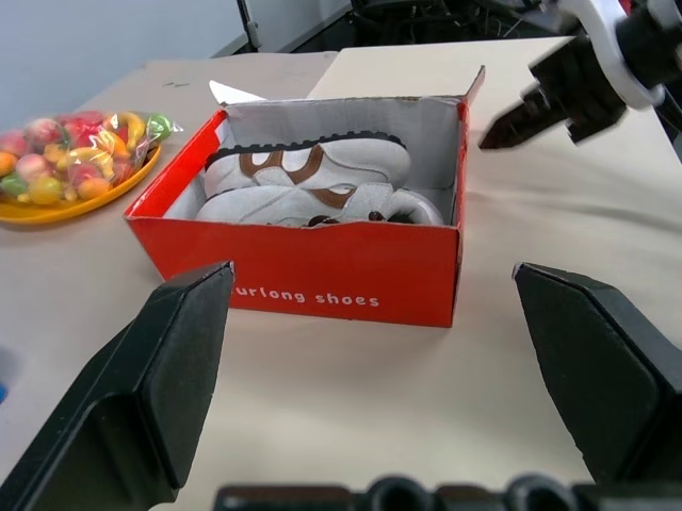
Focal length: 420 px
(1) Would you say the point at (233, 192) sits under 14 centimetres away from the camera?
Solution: No
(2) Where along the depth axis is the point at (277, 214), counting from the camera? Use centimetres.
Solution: 26
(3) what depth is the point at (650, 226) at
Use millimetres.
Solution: 296
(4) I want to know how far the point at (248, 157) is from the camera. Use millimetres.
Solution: 306
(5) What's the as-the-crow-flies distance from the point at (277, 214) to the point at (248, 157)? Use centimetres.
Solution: 7
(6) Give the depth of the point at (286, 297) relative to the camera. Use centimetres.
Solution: 27
